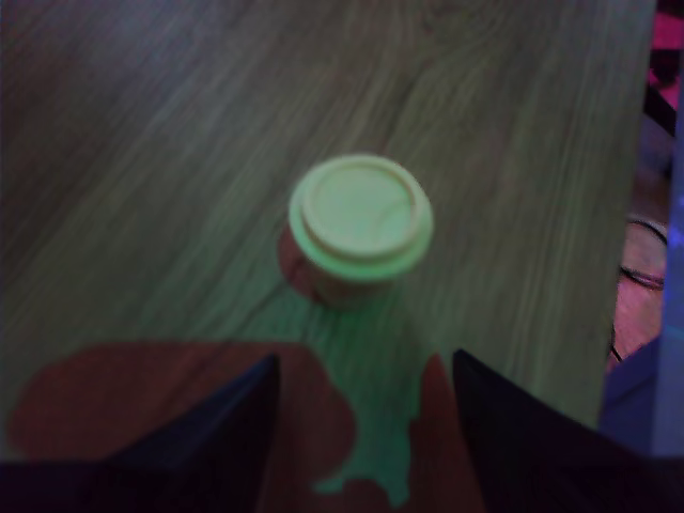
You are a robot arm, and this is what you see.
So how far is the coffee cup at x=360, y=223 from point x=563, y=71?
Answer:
15.0 cm
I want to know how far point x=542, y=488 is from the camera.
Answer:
7.8 cm
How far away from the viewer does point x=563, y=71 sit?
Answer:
21.3 cm
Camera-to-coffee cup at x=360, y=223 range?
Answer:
12.0 cm
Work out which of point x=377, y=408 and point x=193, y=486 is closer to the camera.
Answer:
point x=193, y=486
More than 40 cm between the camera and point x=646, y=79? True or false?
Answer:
false
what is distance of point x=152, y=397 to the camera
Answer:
13.3 cm
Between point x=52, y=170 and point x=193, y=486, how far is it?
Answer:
13.4 cm
